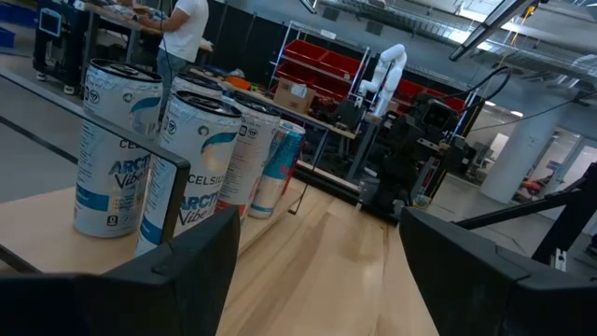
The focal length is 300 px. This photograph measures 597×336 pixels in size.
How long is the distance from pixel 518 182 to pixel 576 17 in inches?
84.98

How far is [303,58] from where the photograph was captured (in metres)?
4.008

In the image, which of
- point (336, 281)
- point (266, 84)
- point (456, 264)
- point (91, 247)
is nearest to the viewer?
point (456, 264)

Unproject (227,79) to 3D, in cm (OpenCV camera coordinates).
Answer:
(-84.0, -104.0, 343.7)

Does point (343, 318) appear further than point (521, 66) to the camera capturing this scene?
No

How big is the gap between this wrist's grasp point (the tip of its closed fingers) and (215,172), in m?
0.157

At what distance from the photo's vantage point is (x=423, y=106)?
0.613 metres

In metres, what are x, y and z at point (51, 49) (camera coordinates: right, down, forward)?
(-2.919, -1.431, 3.502)

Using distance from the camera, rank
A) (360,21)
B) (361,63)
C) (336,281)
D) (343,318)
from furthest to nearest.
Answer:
(360,21) → (361,63) → (336,281) → (343,318)

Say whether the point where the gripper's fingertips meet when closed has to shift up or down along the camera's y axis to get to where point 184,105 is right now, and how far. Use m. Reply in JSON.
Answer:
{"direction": "up", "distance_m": 0.066}

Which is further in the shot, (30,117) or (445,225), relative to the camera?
(30,117)

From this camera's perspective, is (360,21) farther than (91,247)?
Yes

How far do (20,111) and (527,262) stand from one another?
11.264ft

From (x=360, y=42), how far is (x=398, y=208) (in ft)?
15.051

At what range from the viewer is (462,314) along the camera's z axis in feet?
0.251

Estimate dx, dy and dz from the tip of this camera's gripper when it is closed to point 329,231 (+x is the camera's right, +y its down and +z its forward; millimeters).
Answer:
(44, 95, 459)

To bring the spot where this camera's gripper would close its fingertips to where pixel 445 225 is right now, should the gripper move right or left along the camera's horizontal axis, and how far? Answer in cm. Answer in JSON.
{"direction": "right", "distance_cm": 3.3}

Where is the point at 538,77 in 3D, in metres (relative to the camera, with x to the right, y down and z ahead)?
(3.417, -1.338, 4.289)

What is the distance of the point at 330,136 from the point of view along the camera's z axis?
11.561 ft

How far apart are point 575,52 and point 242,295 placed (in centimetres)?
526.9

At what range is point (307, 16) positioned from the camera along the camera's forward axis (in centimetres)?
476.0

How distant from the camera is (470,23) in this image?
14.349 ft

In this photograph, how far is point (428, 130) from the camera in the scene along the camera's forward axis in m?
0.574

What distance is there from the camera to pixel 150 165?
0.286 m

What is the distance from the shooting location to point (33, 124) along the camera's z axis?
2.351 m

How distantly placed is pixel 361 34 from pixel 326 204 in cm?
471.2

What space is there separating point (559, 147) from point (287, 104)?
397.2cm
